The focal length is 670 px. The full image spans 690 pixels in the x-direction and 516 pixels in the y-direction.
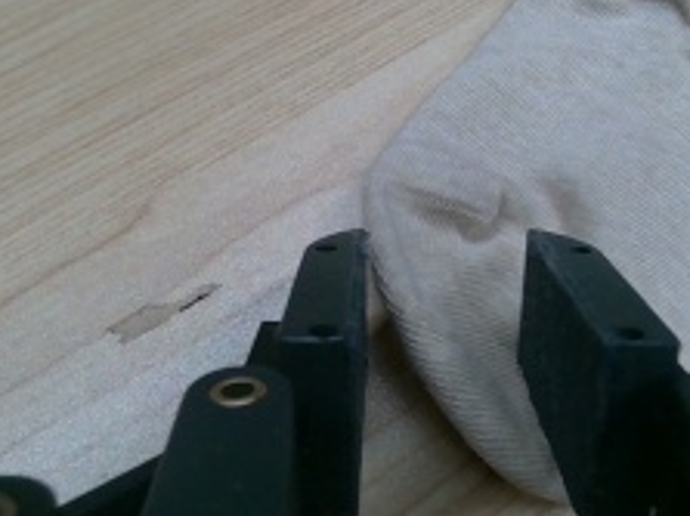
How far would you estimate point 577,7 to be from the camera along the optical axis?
5.82 inches

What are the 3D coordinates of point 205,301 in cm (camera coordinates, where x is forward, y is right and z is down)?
(11.8, -2.4, 0.7)

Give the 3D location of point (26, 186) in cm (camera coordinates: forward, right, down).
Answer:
(12.9, -6.0, -1.3)

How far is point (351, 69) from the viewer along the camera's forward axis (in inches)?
5.63

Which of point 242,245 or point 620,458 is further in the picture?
point 242,245

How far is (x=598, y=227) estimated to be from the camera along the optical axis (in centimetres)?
10.7

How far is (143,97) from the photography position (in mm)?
139

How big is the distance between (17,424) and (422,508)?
6.5cm

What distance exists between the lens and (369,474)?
0.10m

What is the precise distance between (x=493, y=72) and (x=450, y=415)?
0.08m

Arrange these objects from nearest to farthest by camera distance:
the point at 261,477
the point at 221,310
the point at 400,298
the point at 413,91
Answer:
the point at 261,477 < the point at 400,298 < the point at 221,310 < the point at 413,91

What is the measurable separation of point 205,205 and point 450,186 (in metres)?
0.05

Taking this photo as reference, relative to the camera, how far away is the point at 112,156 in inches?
5.22

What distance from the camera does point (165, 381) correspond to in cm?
11.2

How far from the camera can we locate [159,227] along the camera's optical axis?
125mm

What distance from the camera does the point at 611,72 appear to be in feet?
0.46

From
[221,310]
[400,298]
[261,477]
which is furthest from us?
[221,310]

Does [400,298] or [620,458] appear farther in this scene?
[400,298]

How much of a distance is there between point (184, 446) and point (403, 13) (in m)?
0.12

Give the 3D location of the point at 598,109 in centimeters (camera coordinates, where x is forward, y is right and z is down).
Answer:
(13.4, 5.2, -3.0)

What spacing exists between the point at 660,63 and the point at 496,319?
0.08 m

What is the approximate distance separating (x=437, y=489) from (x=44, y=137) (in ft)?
0.33

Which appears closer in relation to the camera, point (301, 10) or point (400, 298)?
point (400, 298)
